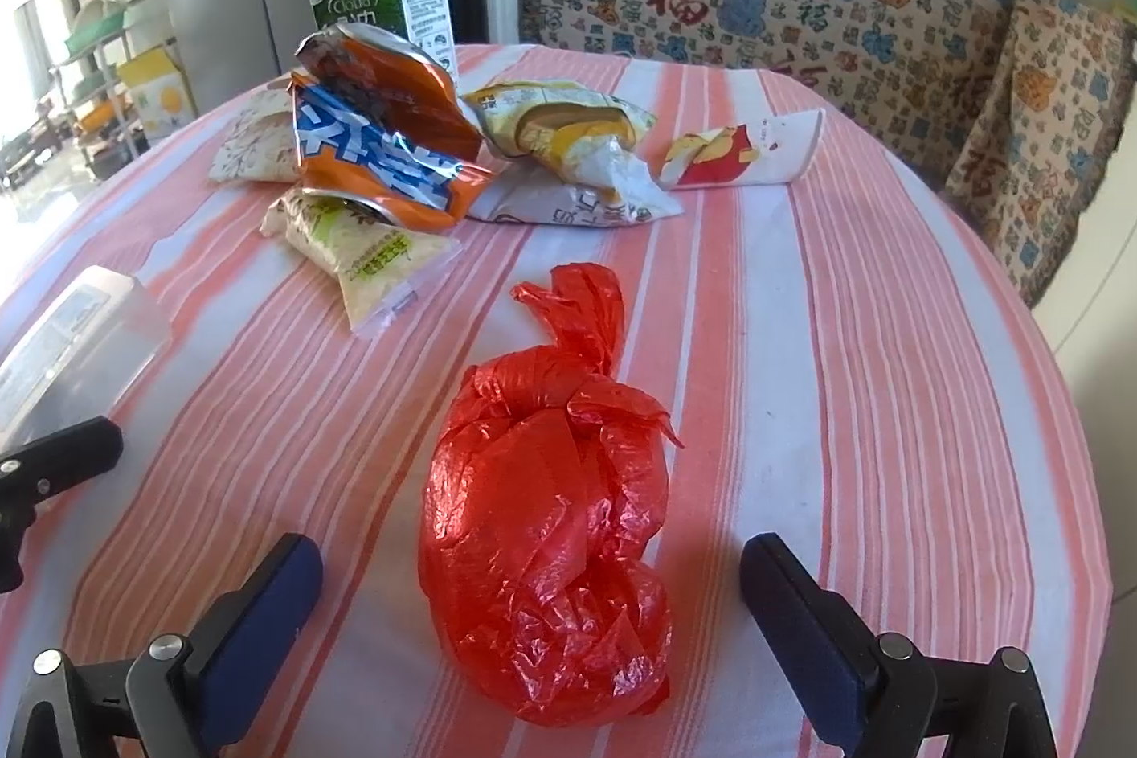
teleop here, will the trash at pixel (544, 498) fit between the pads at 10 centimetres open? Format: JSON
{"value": true}
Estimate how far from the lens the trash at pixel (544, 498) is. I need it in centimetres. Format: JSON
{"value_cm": 8.2}
